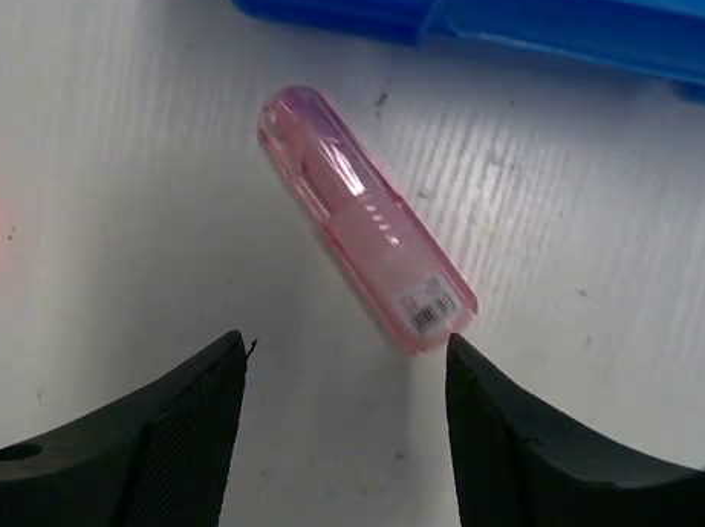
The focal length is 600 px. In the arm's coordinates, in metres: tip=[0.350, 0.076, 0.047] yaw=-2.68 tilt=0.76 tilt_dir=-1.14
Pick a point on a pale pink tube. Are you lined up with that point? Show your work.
Pale pink tube: pixel (399, 268)
Going straight down, the gripper lands at: (344, 321)
Error right in the picture: about 0.016 m
Error up in the picture: about 0.018 m
Picture right, in the arm's axes = (cos(yaw), sin(yaw)) = (cos(-2.68), sin(-2.68)) = (-0.895, -0.445)
Picture up, in the arm's axes = (-sin(yaw), cos(yaw)) = (0.445, -0.895)
Move = error right * picture right + error up * picture up = 0.016 * (-0.895, -0.445) + 0.018 * (0.445, -0.895) = (-0.006, -0.023) m
Target = tip + move = (0.350, 0.076) + (-0.006, -0.023) = (0.344, 0.053) m
Distance to move = sqrt((-0.006)^2 + (-0.023)^2) = 0.024 m
Lined up (within 0.02 m)? 0.024 >= 0.02, so no
